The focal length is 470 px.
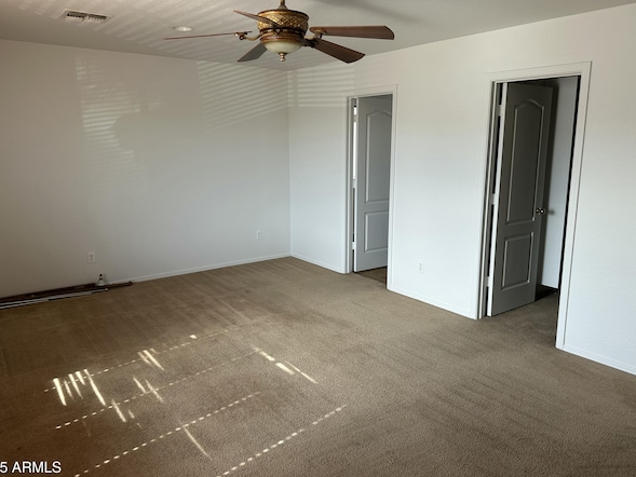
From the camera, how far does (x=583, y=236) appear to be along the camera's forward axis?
3.45m

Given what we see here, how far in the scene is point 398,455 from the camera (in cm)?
246

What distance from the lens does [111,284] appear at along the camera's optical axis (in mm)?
5261

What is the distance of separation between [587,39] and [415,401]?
2.72 meters

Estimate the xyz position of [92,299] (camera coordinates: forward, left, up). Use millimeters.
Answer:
(4837, 2296, -620)

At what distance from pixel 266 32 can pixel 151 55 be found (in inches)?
127

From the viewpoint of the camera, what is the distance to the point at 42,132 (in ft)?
15.3

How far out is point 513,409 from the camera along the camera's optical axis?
9.43 feet

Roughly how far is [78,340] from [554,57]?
4285 millimetres

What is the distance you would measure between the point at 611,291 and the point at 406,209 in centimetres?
201

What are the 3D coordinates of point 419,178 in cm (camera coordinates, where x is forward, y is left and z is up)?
(464, -100, 59)

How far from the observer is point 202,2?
3.10 meters

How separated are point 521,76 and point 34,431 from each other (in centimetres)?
408

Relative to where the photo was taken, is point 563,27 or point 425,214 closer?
point 563,27

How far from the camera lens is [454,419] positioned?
9.10 ft

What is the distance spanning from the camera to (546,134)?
4.42 meters

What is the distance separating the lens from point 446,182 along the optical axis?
14.4 feet

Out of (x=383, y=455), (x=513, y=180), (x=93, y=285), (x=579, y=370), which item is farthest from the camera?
(x=93, y=285)

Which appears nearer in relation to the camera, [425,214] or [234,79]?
[425,214]

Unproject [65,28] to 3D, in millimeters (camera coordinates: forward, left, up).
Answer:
(3882, 2079, 1729)

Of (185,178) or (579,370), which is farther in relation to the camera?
(185,178)

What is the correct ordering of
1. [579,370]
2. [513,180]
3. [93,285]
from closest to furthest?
[579,370], [513,180], [93,285]

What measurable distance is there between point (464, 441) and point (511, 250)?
2.32m
